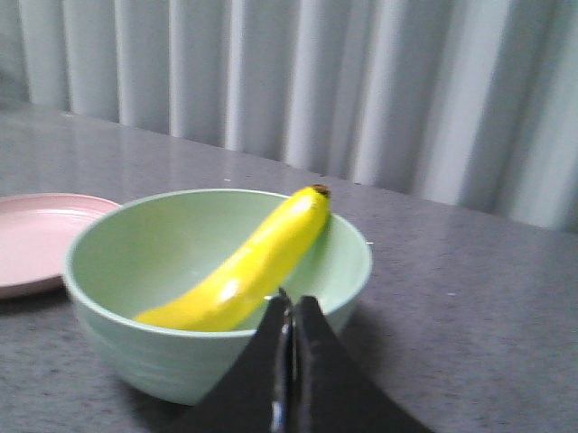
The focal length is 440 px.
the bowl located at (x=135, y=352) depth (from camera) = 225 millimeters
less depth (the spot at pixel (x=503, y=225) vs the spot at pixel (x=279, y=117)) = the spot at pixel (x=503, y=225)
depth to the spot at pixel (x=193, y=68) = 817 millimeters
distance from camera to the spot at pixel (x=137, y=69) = 886 millimeters
